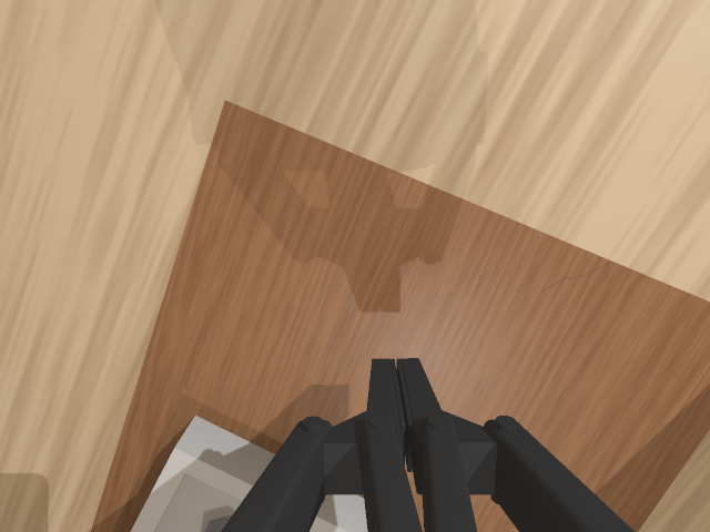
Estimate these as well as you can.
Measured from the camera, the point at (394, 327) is 17.8 cm away.
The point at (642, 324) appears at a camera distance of 17.4 cm.
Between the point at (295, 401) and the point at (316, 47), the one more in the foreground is the point at (316, 47).
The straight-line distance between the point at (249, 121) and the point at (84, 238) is 7.6 cm.
